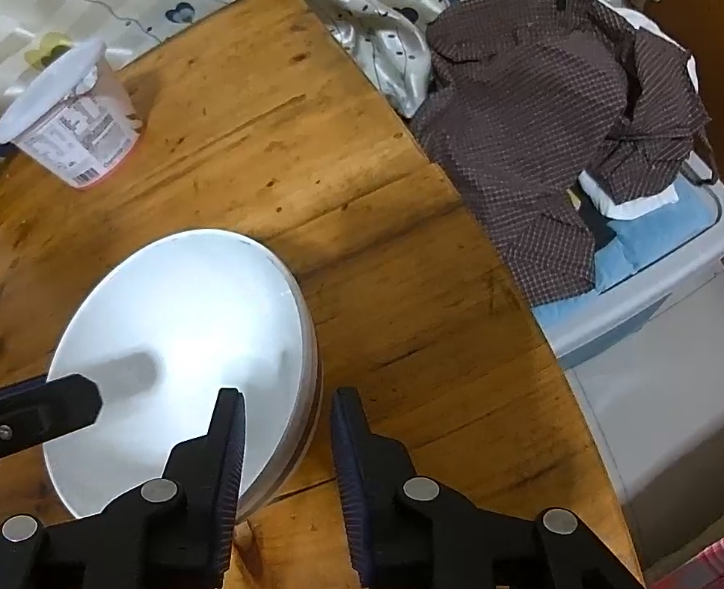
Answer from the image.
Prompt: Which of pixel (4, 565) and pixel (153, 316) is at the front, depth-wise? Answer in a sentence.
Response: Pixel (4, 565) is nearer the lens.

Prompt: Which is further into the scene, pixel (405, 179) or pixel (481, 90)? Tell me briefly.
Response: Pixel (481, 90), by depth.

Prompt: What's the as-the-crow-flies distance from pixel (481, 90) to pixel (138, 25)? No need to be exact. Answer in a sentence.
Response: They're about 0.44 m apart.

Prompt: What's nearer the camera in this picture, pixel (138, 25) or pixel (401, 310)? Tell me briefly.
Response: Should be pixel (401, 310).

